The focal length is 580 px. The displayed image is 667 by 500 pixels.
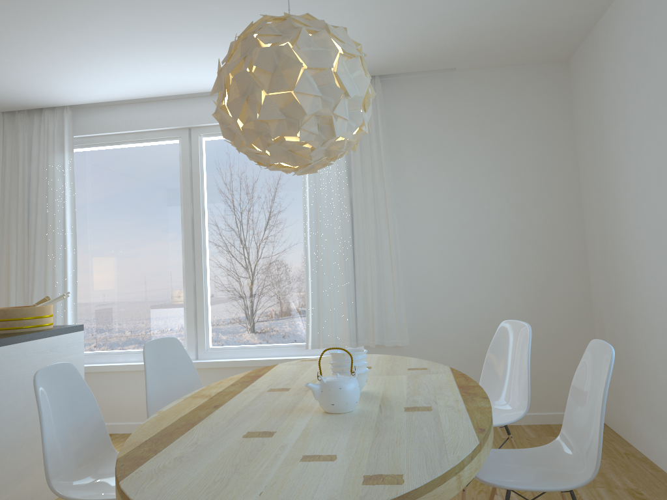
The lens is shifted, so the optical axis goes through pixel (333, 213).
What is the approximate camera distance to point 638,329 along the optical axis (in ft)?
11.2

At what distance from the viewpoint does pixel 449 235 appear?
442cm

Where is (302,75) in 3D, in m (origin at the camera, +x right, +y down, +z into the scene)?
(-0.11, -0.48, 2.00)

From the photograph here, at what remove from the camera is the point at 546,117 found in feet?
14.5

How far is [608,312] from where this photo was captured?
3.90 meters

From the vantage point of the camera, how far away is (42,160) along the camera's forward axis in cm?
485

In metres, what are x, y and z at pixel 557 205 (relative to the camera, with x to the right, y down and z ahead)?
(1.69, -0.06, 4.34)

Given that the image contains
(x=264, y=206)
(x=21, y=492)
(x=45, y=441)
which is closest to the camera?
(x=45, y=441)

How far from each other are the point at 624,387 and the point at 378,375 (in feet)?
6.82

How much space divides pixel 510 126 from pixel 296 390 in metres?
2.95

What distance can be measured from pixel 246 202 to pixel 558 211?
245 cm

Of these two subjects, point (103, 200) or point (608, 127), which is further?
point (103, 200)

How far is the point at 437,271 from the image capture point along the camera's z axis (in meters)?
4.41

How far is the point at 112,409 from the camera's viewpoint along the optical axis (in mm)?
4647

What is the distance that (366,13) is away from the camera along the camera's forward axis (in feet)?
11.2

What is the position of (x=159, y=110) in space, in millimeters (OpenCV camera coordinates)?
(-1460, -866, 4831)

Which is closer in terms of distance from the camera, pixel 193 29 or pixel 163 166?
pixel 193 29

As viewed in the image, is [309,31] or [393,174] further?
[393,174]

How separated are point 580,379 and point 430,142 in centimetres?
263

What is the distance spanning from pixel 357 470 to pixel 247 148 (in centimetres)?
122

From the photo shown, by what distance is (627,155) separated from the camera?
11.1 feet

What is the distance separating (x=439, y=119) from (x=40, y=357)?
10.4ft

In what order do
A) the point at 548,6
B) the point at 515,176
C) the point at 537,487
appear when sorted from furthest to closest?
the point at 515,176 > the point at 548,6 > the point at 537,487
